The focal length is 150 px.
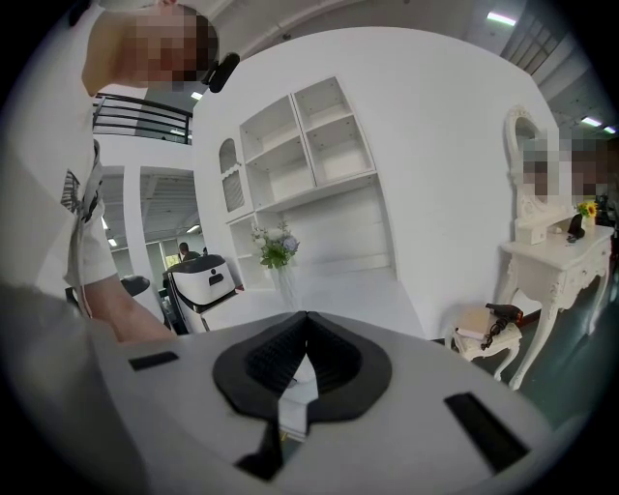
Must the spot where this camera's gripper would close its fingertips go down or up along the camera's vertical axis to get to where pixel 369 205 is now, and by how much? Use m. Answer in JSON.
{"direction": "up", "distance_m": 0.280}

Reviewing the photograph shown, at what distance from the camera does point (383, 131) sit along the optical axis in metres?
0.67

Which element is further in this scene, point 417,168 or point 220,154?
point 220,154

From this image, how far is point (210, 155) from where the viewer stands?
138.1cm

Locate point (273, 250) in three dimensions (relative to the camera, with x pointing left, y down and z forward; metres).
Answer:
(0.124, 0.027, 0.489)

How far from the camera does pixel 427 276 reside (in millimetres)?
725

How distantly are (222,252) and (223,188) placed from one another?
0.88m

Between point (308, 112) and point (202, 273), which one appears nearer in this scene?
point (308, 112)

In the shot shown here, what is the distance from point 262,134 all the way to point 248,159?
1.025 feet

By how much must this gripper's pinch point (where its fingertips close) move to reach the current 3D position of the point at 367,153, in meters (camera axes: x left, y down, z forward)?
(-0.268, -0.462, 0.471)

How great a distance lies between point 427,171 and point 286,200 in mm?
809

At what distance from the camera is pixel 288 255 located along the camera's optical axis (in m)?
0.52

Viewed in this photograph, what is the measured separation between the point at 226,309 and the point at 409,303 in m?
0.88

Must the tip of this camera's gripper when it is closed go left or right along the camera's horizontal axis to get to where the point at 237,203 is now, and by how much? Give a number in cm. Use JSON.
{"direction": "left", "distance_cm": 45.9}

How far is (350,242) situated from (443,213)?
1.905ft

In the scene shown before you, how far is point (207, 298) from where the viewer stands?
106.2cm

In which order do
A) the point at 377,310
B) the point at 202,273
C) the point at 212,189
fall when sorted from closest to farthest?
the point at 377,310, the point at 202,273, the point at 212,189

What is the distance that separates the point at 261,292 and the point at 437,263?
1100mm

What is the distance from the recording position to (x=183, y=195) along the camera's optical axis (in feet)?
7.97

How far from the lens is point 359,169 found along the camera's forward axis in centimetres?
80.2

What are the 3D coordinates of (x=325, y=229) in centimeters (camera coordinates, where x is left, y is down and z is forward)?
(-10.7, -9.0, 96.9)

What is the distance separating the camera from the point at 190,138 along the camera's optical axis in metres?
1.70

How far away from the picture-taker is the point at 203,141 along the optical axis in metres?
1.44

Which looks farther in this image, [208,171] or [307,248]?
[208,171]

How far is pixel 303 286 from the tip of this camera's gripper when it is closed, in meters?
0.78

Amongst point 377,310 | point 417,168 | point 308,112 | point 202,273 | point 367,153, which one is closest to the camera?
point 377,310

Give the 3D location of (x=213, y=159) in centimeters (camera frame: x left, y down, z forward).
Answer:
(110.3, -96.5, 136.0)
